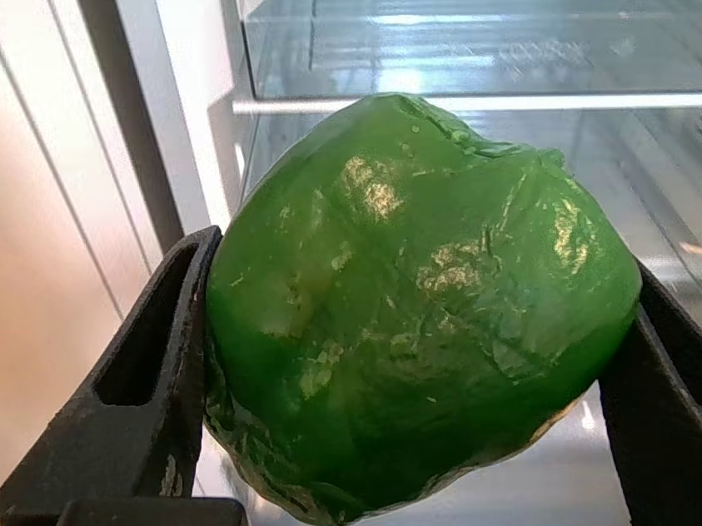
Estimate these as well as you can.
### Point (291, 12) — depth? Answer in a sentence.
Looking through the camera, point (291, 12) is about 45.7 cm away.

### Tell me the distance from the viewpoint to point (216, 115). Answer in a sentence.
Seen from the camera, point (216, 115) lies at a depth of 49.9 cm.

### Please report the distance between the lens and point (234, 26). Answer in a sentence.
In camera coordinates, point (234, 26) has a depth of 45.3 cm.

